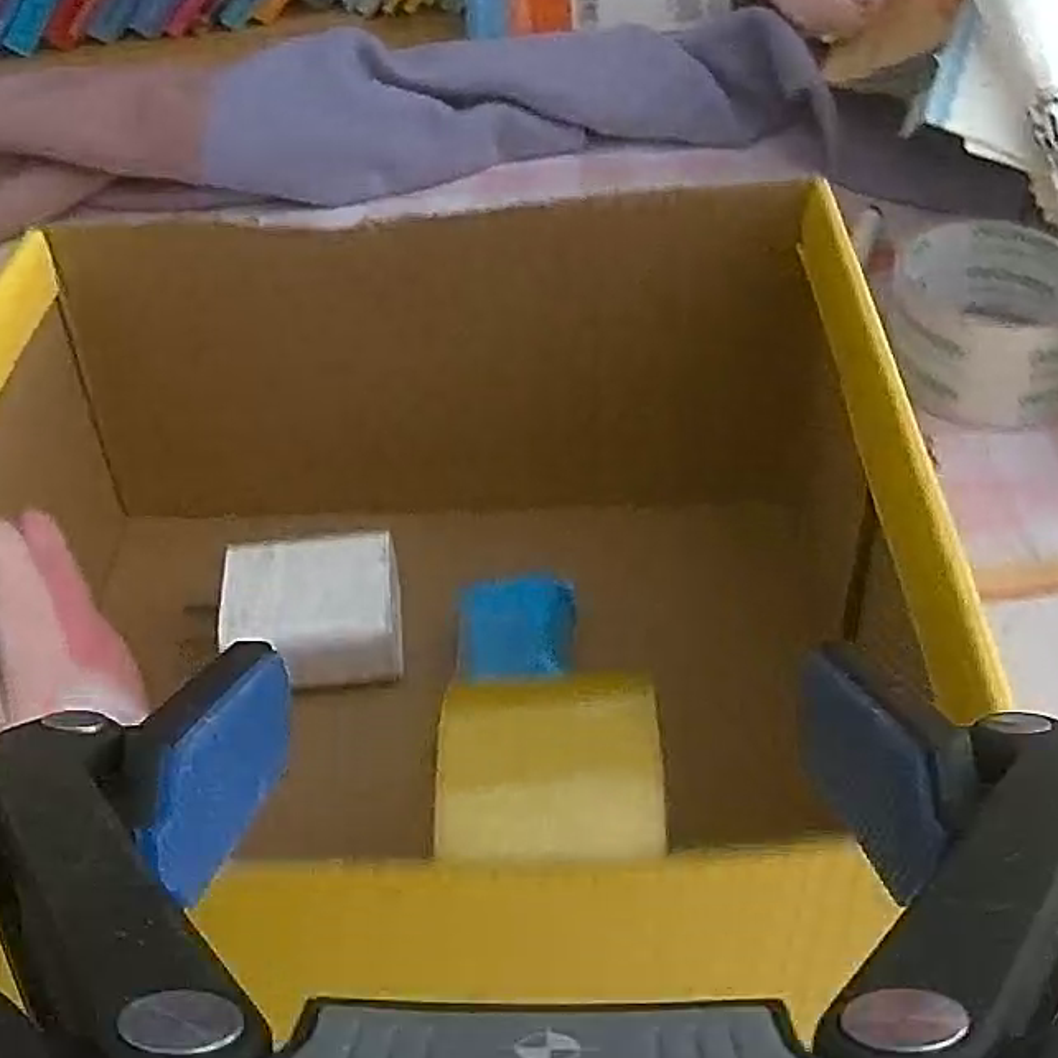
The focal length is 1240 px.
From the camera's view, does the yellow box located at x=648, y=399 sit to the right or to the left of the white charger block located at x=318, y=600?
A) left B) right
B
Given a maximum jaw aperture of 10 centimeters, is the white charger block located at x=318, y=600 too wide to be grasped between the jaws?
A) Yes B) No
B
When the yellow box located at x=648, y=399 is moved to the white charger block located at x=318, y=600, is the motion up or down in the image?
A) down B) up
A
